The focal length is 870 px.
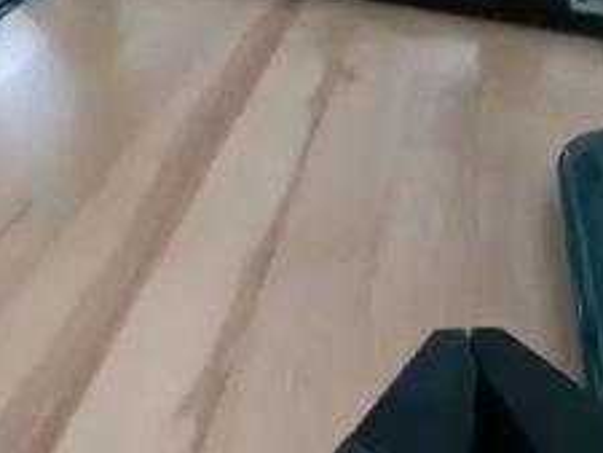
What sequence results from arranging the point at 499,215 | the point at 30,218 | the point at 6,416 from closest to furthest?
the point at 6,416, the point at 30,218, the point at 499,215

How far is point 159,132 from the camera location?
1.537 ft

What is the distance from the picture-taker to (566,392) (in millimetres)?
83

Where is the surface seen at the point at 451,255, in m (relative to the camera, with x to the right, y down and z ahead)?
(0.070, 0.013, 0.399)

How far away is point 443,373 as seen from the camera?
0.295 feet

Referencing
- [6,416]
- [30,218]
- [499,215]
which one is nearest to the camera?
[6,416]

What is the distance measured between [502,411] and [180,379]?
24.9 centimetres

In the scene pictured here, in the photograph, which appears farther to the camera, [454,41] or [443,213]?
[454,41]

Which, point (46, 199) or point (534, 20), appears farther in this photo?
point (534, 20)

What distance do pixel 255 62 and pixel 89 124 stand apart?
0.424 feet

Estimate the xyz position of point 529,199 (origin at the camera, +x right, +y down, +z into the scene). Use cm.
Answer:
(11.9, -1.4, 44.6)

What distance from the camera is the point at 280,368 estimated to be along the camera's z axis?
1.076ft

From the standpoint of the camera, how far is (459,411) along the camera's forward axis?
7.9cm

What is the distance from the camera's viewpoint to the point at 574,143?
1.500 feet

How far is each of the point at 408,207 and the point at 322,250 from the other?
60 mm

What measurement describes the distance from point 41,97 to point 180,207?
133 mm

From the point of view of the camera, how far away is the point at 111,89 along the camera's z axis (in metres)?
0.506

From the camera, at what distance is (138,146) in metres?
0.456

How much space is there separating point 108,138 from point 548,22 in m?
0.366

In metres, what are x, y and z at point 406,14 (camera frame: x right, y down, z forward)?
(0.080, -0.160, 0.652)

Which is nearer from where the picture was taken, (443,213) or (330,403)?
(330,403)

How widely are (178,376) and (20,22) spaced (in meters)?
0.342

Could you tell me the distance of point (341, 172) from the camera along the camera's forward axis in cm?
45.0
